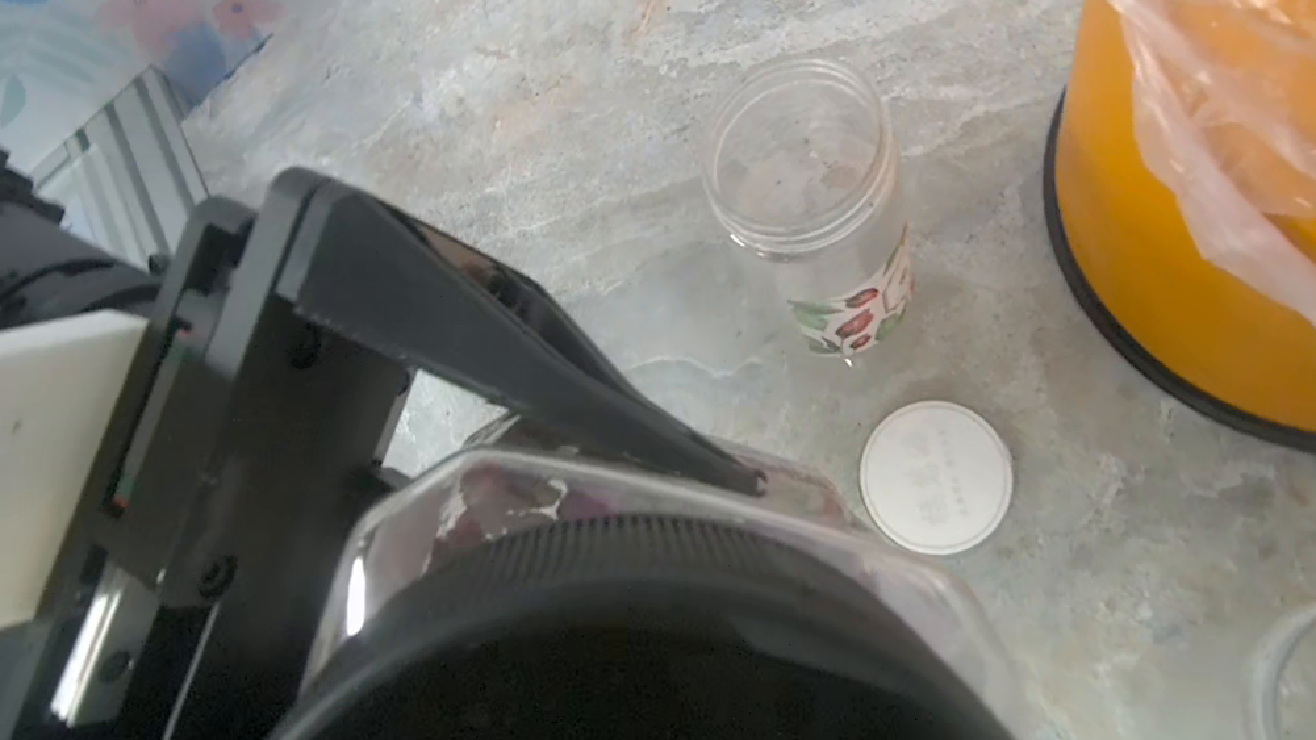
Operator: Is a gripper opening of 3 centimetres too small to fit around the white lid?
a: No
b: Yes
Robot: b: Yes
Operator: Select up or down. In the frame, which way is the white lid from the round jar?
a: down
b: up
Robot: a: down
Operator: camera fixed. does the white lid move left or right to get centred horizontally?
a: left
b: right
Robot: a: left
